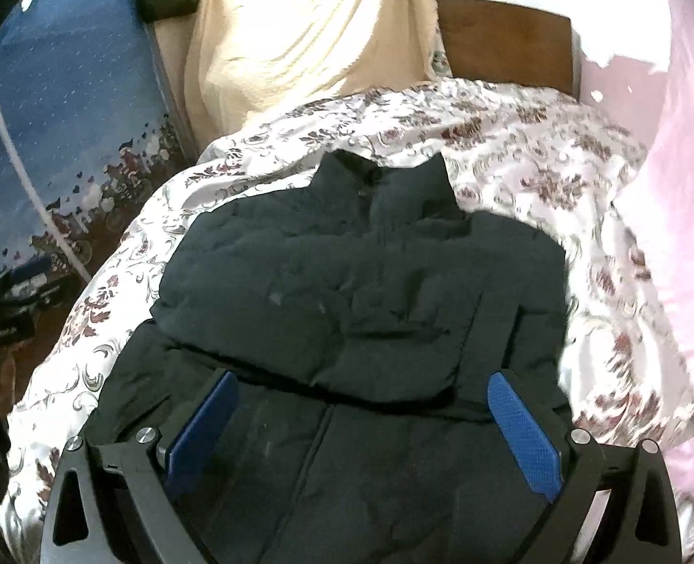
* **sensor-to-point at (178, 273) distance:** 33.8 cm
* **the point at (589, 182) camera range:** 43.1 cm
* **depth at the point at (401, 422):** 22.7 cm
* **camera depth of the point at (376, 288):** 28.2 cm
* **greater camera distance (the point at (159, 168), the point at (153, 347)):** the point at (159, 168)
